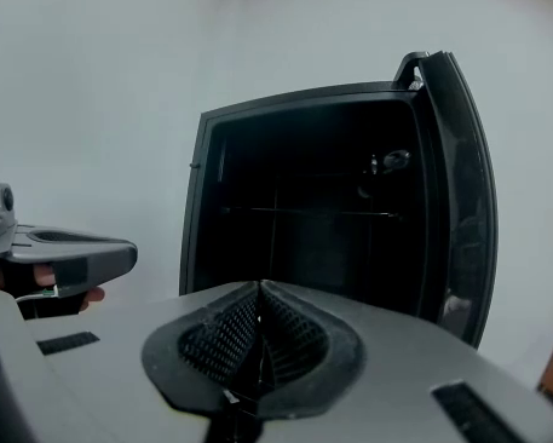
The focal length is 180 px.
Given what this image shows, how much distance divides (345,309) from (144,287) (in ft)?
2.683

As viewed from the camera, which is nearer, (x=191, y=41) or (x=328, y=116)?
(x=328, y=116)

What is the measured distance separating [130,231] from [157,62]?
724 mm

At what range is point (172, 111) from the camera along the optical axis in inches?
25.28

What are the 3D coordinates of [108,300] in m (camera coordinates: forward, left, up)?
(0.485, 0.581, -0.310)

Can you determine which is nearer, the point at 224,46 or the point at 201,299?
the point at 201,299

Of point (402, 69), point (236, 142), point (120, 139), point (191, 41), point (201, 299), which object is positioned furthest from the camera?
point (191, 41)

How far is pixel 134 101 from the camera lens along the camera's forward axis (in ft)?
1.541

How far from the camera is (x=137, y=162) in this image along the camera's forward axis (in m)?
0.545

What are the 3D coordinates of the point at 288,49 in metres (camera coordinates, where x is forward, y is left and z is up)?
(0.632, -0.077, 0.802)

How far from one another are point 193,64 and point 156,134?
47.1 cm

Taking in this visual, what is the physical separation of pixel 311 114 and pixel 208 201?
22.4cm

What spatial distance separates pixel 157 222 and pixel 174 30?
936 mm

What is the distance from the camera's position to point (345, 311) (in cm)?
7.9

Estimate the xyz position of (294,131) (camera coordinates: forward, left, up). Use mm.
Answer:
(294, -34, 156)

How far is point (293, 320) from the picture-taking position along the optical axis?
0.088 m

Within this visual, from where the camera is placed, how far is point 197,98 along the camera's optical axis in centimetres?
75.4

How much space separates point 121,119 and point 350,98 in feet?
2.345

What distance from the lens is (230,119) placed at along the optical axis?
0.277 metres

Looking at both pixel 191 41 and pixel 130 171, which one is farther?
pixel 191 41

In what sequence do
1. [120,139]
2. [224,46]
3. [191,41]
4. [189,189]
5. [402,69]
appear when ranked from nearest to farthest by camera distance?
[402,69] → [189,189] → [120,139] → [191,41] → [224,46]

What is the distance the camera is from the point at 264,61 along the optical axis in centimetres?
66.8

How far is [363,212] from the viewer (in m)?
0.491
